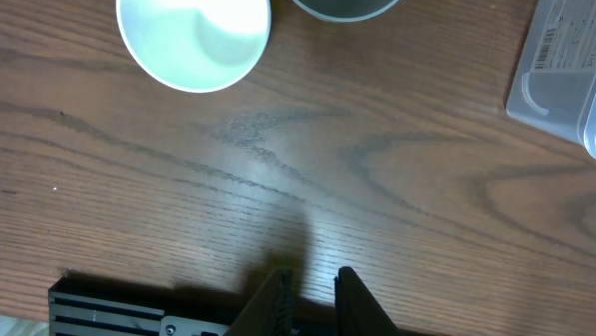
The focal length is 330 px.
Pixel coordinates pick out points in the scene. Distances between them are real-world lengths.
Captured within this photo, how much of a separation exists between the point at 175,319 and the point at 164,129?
165 mm

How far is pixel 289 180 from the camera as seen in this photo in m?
0.280

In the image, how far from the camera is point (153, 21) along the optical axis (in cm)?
18.3

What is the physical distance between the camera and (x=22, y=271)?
12.29 inches

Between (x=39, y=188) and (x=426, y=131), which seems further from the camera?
(x=39, y=188)

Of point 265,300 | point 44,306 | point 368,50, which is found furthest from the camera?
point 44,306

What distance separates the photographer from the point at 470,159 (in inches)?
10.66

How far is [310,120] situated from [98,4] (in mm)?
180

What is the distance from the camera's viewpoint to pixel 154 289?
31.6 centimetres

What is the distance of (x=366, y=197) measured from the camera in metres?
0.283

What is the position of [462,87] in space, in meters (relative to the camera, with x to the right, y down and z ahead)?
(0.131, -0.064, 0.253)

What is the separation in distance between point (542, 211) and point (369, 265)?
0.162m

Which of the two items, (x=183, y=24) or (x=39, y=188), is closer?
(x=183, y=24)

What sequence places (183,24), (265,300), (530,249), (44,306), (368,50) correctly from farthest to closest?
(44,306) > (530,249) > (368,50) > (183,24) > (265,300)

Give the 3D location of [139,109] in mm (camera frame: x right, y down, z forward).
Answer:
(-128, -47, 264)

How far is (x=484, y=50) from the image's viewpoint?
0.245 metres

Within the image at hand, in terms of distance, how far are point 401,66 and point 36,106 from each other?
29.4 centimetres

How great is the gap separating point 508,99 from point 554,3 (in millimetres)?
69

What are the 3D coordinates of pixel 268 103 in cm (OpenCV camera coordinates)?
(-2.4, -5.2, 26.1)

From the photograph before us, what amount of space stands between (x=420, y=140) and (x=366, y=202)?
0.228 feet

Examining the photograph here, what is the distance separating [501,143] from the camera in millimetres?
266

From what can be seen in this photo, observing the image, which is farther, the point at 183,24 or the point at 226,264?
the point at 226,264

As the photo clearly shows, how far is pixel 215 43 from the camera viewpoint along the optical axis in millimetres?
241
